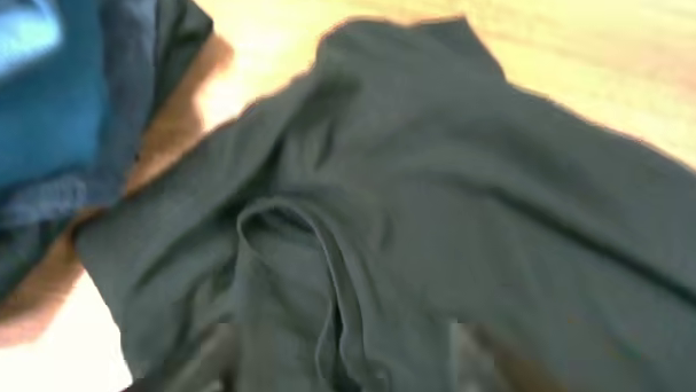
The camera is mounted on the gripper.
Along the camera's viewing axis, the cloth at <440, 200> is 27.0 centimeters out.
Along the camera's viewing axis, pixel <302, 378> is 21.5 centimeters out.
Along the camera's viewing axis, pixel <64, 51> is 17.4 centimeters out.
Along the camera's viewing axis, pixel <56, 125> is 18.0 centimeters out.
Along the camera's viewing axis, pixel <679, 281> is 27.0 centimeters out.
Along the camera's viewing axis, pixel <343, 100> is 29.1 centimeters out.
